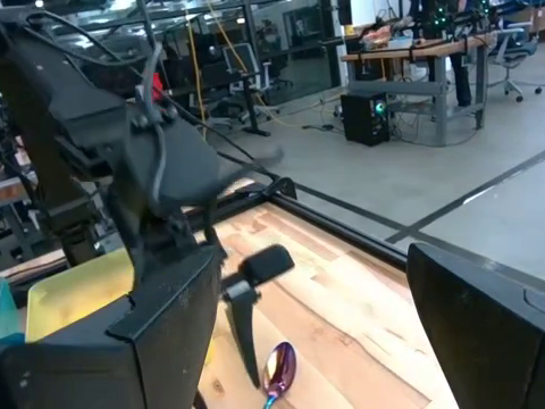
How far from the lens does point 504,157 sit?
296.2cm

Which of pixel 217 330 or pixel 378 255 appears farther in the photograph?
pixel 378 255

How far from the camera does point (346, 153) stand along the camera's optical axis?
375.6 centimetres

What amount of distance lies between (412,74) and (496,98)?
1300 mm

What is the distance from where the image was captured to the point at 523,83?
4.525 meters

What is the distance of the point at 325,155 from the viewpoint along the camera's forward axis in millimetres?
3833

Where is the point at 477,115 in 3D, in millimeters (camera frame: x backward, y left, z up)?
(-3693, -2085, 906)

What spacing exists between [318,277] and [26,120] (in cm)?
44.5

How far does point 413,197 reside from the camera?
2669mm

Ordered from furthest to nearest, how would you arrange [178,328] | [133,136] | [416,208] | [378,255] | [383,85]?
[383,85], [416,208], [378,255], [133,136], [178,328]

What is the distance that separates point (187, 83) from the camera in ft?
14.462

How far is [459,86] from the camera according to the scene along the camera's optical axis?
3.650 meters

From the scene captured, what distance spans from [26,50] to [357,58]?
383.0 cm

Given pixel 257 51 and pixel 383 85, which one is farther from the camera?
pixel 257 51

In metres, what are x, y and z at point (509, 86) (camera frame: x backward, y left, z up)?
(-4.286, -2.812, 1.395)

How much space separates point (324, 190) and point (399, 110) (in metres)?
1.557

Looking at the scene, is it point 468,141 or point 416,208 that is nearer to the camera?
point 416,208

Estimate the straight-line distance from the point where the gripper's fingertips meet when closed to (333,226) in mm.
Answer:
531

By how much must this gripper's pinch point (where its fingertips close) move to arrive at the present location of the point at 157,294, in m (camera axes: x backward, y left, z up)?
(0.034, 0.037, 0.000)

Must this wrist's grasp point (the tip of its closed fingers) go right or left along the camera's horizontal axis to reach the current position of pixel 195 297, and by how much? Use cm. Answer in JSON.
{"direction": "left", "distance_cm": 3.0}

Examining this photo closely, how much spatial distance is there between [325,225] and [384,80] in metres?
3.742

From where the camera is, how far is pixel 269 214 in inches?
29.69

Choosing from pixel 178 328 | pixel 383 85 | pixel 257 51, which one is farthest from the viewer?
pixel 257 51

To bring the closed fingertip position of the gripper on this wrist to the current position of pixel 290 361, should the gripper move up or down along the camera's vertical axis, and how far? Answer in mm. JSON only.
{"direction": "down", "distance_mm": 148}

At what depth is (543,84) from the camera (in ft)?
14.279

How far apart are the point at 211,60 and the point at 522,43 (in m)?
3.768

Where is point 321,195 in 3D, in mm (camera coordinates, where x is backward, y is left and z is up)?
(-2999, -399, 68)
